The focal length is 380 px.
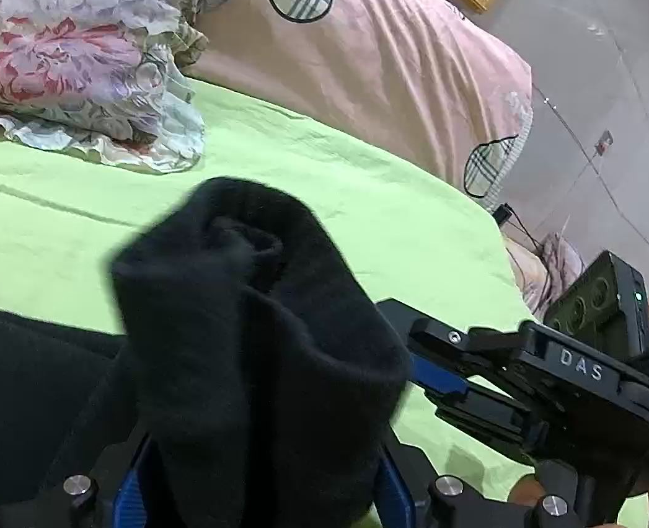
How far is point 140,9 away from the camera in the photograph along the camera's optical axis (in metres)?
0.299

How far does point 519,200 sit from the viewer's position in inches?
46.22

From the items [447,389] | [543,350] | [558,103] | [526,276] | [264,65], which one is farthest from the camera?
[526,276]

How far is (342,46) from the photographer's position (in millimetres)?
495

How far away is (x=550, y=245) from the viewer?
133.7 cm

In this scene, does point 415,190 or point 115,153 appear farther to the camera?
point 415,190

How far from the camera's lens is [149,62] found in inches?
12.85

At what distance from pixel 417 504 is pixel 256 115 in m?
0.483

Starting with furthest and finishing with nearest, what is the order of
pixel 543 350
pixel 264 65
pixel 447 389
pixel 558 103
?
pixel 558 103, pixel 264 65, pixel 447 389, pixel 543 350

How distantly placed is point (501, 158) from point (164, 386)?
0.829 meters

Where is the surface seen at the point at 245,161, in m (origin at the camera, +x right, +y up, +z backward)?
(-0.088, 0.120, -0.423)

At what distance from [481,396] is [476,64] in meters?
0.662

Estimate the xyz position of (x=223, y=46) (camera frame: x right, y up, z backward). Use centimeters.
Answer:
(-11.7, 28.6, -42.6)

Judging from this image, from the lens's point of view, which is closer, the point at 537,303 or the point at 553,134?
the point at 553,134

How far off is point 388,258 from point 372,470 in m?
0.361

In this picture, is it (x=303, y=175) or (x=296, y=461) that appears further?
(x=303, y=175)

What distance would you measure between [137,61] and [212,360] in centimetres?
36.5

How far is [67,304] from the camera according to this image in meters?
0.204

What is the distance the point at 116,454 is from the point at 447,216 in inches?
24.36

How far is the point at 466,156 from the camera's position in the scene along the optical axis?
713 millimetres

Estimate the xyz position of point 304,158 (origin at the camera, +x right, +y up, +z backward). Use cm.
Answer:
(-2.4, 13.9, -49.0)

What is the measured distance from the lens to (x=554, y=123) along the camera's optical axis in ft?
3.219

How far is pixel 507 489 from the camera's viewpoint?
0.260 metres
